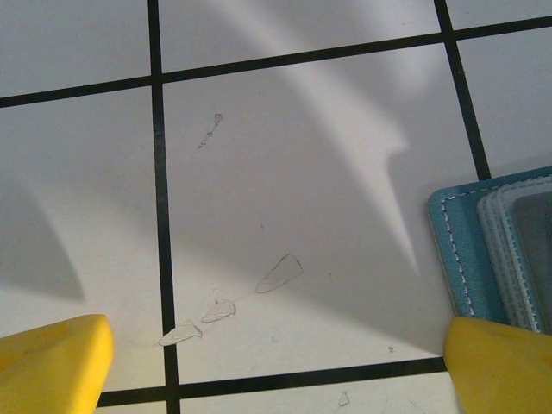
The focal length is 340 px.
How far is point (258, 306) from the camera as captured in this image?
0.329 ft

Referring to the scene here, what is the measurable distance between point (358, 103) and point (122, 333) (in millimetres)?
102

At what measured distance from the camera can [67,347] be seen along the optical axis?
7.6 cm

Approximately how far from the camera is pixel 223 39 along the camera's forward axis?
0.389 ft

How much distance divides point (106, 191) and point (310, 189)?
6.6 centimetres

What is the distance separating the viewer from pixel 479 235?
0.096 meters

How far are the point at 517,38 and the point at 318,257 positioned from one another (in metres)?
0.097

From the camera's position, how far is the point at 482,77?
0.358ft

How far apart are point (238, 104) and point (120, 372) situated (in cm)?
9.0

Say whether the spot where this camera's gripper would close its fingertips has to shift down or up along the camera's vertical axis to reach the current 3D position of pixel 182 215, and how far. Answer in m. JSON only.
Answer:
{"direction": "up", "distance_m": 0.032}

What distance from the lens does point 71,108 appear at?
0.386 feet

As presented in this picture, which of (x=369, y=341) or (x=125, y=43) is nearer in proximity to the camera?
(x=369, y=341)

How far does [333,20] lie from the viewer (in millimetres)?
117

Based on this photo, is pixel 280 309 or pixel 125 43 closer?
pixel 280 309

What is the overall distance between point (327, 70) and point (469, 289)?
0.080 meters

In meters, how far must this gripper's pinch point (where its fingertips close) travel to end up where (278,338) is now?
0.006

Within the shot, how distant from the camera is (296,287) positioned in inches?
3.96

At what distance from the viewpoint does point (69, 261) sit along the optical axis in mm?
107

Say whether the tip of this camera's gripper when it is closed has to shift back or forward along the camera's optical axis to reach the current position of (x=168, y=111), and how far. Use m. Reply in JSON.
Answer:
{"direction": "forward", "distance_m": 0.021}

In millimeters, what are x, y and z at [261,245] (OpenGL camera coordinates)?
(-4, -11, -104)

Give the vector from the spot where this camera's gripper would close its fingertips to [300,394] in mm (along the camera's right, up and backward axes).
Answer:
(6, -18, -1)

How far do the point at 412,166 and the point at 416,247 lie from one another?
0.025m

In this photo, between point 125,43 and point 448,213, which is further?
point 125,43

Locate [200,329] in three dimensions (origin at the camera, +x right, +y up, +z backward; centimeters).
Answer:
(-2.2, -3.5, -10.0)

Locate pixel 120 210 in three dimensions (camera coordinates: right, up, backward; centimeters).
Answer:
(-4.9, -0.1, -10.9)
